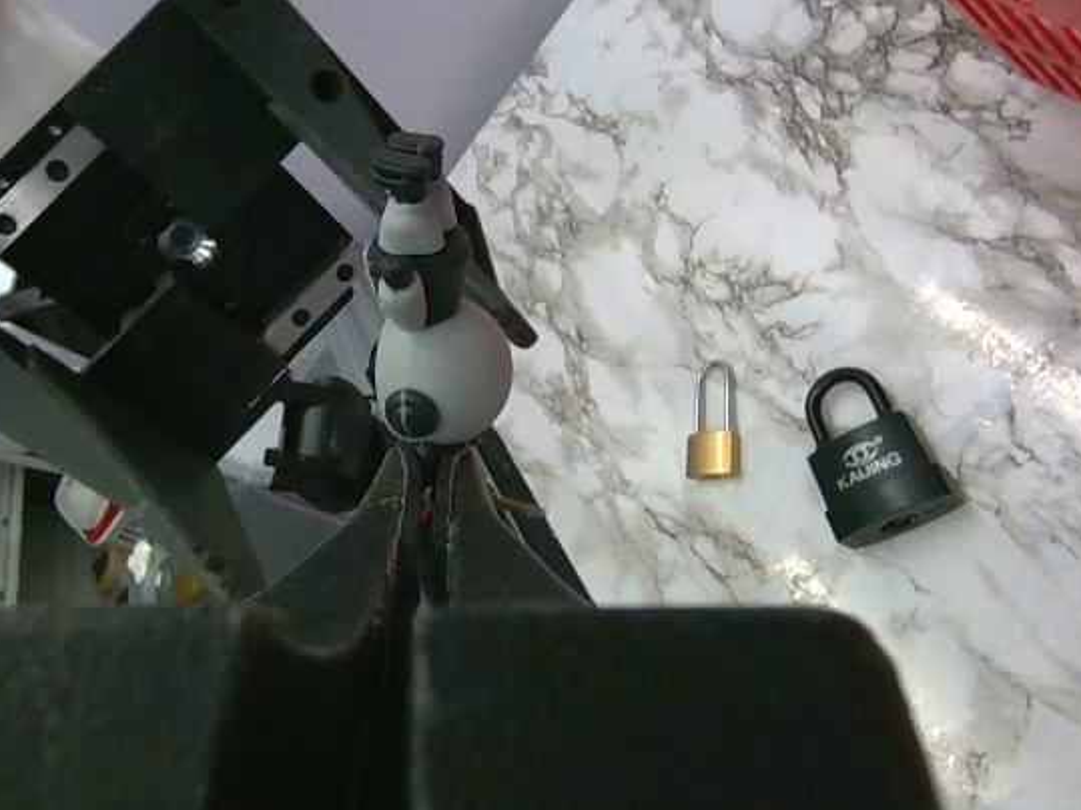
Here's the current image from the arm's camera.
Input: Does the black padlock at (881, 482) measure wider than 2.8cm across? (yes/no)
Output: Yes.
